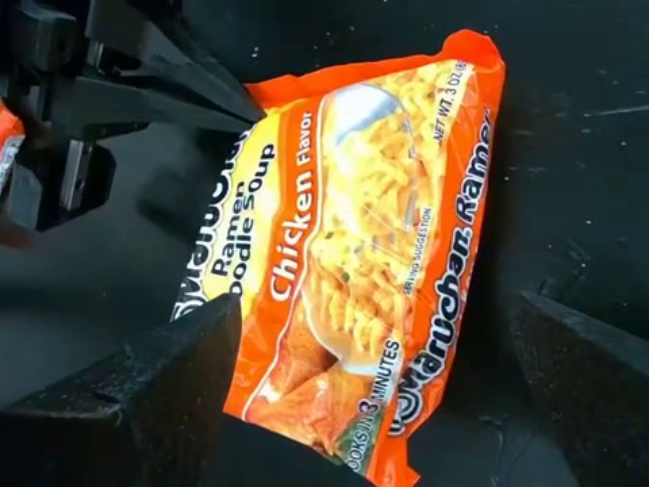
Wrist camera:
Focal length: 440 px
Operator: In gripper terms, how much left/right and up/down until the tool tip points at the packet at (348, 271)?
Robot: Left: 1.0 centimetres, up: 0.0 centimetres
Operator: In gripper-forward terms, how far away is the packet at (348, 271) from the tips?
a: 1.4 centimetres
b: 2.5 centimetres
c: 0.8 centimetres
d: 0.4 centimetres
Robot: b: 2.5 centimetres
